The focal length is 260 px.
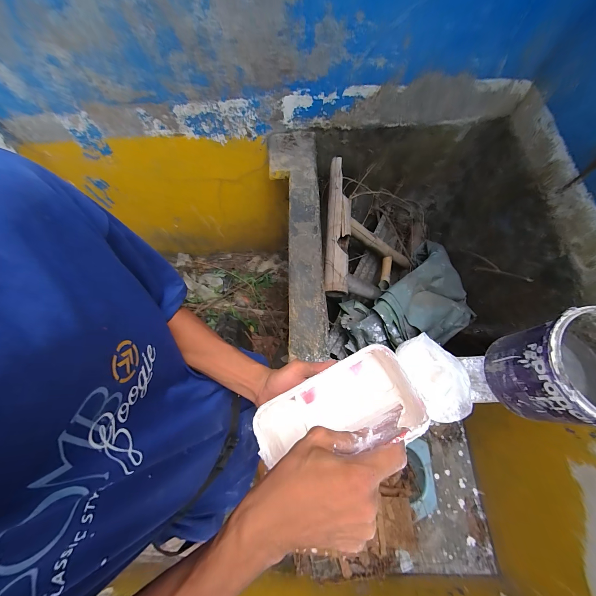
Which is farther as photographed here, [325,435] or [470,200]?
[470,200]

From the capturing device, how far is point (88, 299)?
0.217 metres

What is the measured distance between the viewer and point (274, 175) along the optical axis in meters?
0.834

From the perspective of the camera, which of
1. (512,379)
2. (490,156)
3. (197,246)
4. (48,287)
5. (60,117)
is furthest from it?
(197,246)

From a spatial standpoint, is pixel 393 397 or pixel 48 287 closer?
pixel 48 287

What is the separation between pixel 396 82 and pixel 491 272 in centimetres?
66.2

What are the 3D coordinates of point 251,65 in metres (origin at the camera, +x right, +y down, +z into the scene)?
(-0.123, -0.618, 0.698)

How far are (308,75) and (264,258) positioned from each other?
37.30 inches

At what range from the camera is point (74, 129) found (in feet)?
2.797

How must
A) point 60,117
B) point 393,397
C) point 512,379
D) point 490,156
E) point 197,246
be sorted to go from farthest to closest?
point 197,246 > point 490,156 > point 60,117 > point 512,379 > point 393,397

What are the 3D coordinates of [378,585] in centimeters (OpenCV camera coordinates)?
(28.7, 102.3, 93.5)

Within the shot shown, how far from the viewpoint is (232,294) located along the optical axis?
143.7 cm

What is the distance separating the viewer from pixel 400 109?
0.806 meters

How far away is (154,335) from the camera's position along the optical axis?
314 millimetres

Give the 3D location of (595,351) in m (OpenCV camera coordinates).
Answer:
(0.558, 0.101, 0.493)

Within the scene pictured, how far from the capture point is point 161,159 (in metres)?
1.002

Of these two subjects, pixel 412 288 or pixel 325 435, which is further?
pixel 412 288

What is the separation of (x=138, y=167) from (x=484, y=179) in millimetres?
1316

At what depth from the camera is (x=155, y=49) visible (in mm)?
662

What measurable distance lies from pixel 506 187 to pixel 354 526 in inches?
42.36

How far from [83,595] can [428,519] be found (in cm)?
123.5

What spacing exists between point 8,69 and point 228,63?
58.7cm

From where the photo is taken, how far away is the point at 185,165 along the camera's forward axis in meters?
1.033
